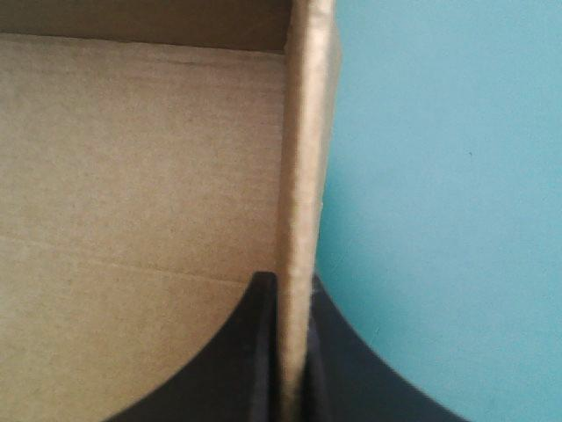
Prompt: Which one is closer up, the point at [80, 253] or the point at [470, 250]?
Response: point at [80, 253]

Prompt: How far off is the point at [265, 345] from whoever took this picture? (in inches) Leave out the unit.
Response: 3.3

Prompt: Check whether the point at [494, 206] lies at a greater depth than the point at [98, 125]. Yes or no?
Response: yes

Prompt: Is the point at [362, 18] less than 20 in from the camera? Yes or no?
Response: yes

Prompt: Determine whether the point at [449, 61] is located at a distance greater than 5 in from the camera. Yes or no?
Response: yes

